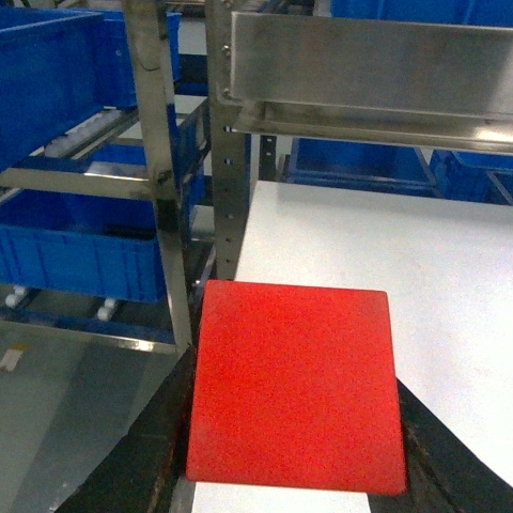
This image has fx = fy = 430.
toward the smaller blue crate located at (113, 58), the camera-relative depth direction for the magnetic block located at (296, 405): farther
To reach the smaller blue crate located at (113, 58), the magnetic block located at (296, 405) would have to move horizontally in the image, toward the left.
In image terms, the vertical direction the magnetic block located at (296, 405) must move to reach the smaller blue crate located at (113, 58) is up.
